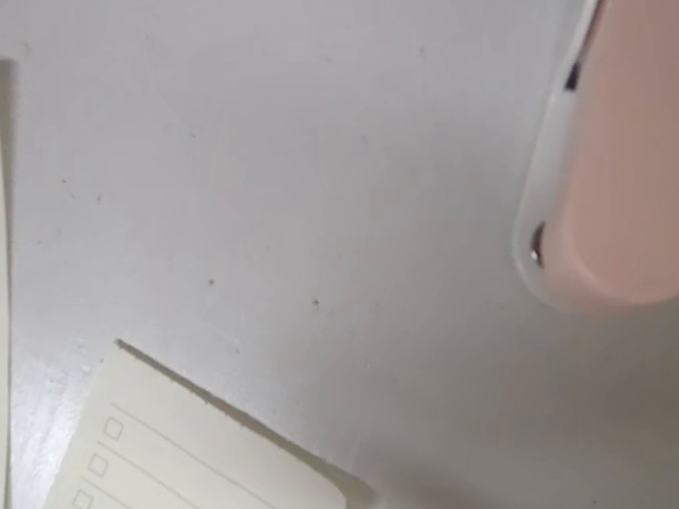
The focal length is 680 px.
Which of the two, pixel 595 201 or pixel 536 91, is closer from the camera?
pixel 595 201

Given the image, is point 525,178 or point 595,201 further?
point 525,178

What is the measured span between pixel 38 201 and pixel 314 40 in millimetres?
76

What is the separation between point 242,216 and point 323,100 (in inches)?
1.19

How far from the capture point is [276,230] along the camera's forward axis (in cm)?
15.7

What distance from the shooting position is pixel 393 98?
0.510ft

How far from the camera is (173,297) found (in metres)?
0.159

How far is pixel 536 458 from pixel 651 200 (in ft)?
0.201

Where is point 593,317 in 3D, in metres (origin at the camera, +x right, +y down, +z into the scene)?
(0.052, 0.013, 0.150)

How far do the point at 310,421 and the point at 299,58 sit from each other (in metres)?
0.076

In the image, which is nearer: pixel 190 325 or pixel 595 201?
pixel 595 201

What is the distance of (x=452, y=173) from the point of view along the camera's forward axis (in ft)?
0.504

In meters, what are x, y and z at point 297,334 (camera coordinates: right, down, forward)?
(-0.010, 0.018, 0.156)

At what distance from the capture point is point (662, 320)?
148mm

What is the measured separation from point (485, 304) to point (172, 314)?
71mm

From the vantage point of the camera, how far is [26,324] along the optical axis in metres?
0.163

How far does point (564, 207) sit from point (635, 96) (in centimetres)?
1.9

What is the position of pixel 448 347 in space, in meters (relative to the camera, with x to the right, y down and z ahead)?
(0.023, 0.020, 0.153)

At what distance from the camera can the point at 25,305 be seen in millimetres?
164

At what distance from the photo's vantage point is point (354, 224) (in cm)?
15.5

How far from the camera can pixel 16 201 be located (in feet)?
0.540
